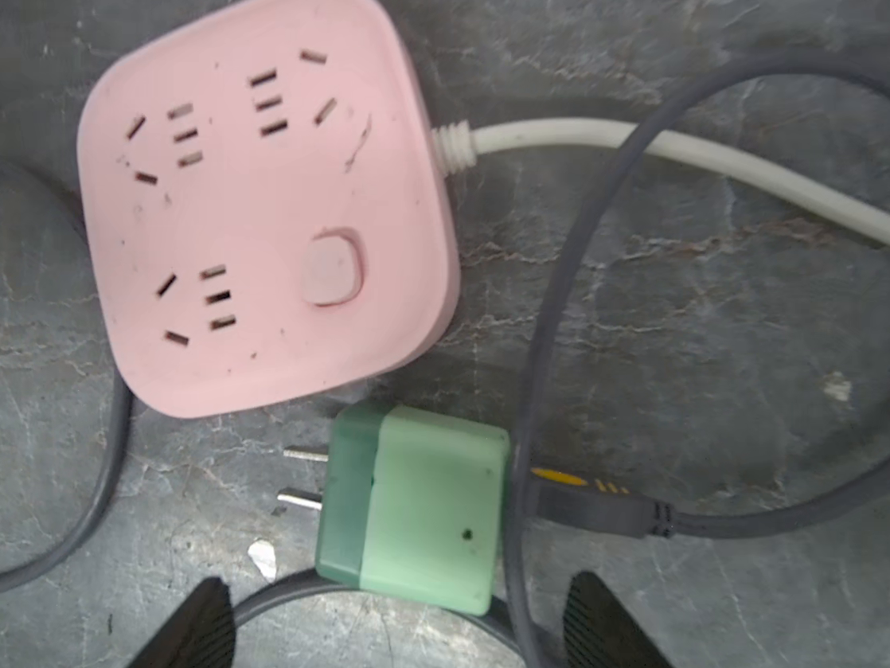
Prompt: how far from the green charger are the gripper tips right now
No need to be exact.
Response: 3 centimetres

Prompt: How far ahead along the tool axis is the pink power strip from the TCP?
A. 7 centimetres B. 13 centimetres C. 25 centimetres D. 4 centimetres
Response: A

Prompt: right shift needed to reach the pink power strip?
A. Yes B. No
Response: B

